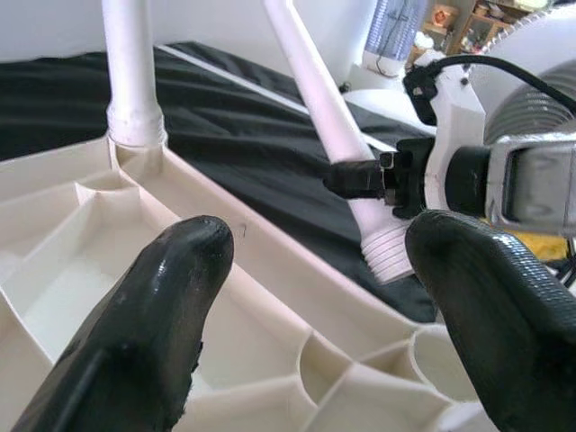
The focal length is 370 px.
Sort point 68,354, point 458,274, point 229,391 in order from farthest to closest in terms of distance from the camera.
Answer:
point 229,391
point 458,274
point 68,354

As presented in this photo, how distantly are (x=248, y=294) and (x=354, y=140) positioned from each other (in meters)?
0.150

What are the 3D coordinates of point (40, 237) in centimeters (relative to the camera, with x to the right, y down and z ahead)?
(-19.6, 1.7, 28.1)

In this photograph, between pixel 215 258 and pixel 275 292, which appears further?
pixel 275 292

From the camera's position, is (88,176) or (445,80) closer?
(445,80)

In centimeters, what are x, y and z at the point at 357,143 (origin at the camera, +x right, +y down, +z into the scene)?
(5.5, -6.0, 30.1)

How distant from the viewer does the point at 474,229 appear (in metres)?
0.077

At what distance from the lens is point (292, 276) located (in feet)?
0.957

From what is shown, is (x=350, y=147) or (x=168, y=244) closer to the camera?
(x=168, y=244)

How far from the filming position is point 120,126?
13.24 inches

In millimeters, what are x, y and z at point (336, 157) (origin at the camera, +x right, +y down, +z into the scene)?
(37, -48, 304)

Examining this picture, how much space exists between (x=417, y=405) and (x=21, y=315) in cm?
25.3

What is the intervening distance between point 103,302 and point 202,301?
2.2 cm

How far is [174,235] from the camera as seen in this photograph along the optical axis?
79 millimetres

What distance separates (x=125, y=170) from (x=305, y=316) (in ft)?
0.720

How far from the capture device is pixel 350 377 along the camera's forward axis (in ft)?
0.758

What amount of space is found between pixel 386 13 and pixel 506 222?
1.086 meters

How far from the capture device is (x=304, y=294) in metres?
0.285

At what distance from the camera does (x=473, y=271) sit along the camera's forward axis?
0.073m

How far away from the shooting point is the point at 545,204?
0.191 metres

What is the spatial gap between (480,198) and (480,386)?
6.68 inches

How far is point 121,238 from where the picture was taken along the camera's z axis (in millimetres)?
298

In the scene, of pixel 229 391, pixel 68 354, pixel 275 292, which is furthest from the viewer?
pixel 275 292
